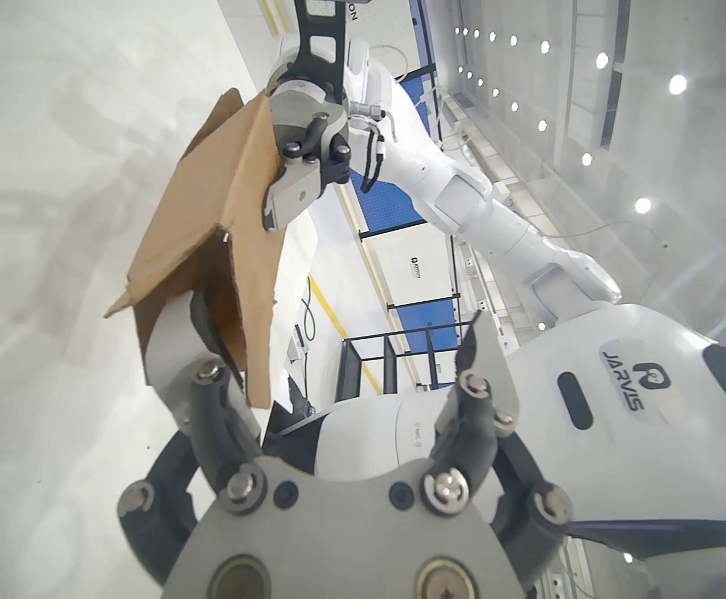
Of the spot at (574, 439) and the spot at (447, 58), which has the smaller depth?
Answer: spot at (574, 439)
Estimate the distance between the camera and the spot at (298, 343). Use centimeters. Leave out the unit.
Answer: 162.7
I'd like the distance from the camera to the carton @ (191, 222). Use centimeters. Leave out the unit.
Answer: 9.5
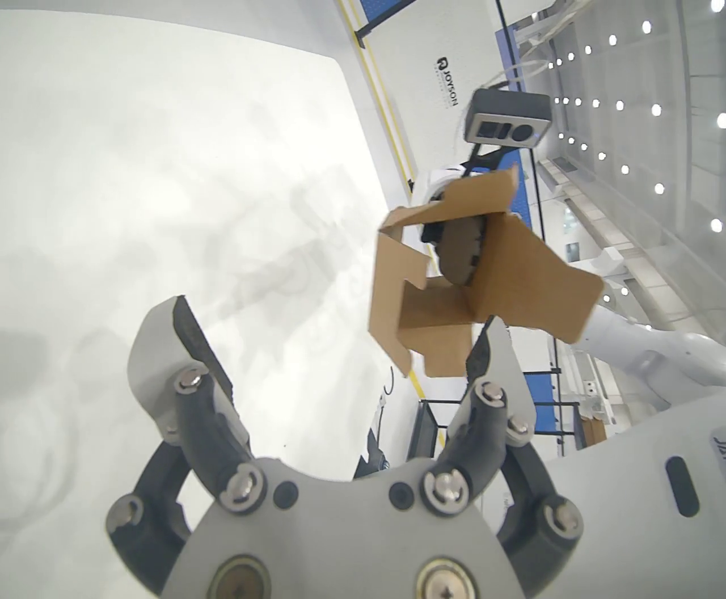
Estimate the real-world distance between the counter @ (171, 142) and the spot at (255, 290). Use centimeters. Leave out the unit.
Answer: 15.6
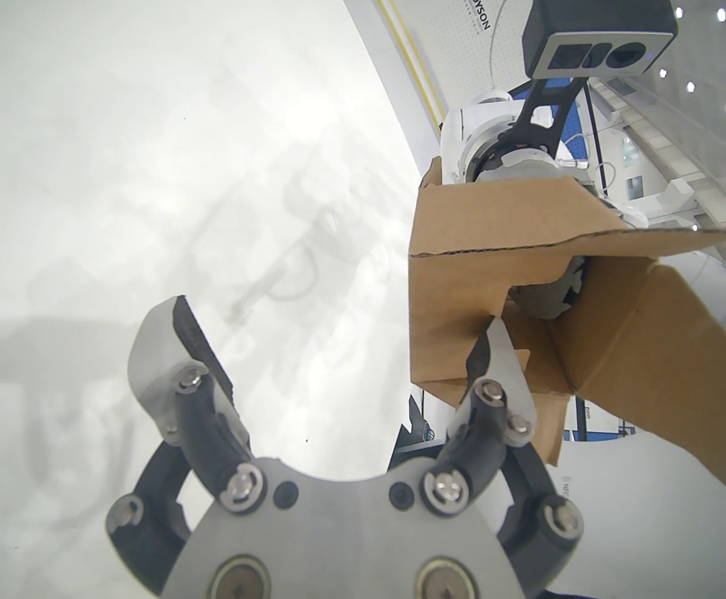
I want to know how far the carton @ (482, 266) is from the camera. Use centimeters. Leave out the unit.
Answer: 9.9
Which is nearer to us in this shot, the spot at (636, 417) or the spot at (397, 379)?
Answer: spot at (636, 417)
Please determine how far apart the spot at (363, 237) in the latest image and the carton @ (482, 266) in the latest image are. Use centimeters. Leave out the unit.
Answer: 32.2
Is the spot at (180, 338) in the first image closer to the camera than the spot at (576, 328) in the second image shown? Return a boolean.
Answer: True
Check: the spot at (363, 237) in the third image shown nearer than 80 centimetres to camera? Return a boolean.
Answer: True
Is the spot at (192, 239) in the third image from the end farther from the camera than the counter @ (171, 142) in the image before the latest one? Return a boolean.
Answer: False
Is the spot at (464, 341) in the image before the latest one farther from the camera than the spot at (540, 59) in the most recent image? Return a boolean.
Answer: True
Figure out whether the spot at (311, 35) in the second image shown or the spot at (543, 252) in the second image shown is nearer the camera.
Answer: spot at (543, 252) in the second image shown
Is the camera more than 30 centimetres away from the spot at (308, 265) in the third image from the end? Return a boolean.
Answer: True
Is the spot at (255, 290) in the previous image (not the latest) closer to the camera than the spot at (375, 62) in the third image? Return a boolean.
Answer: True
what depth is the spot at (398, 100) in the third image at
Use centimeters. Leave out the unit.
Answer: 202.1
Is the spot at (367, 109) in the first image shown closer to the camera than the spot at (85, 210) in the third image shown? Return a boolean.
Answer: False
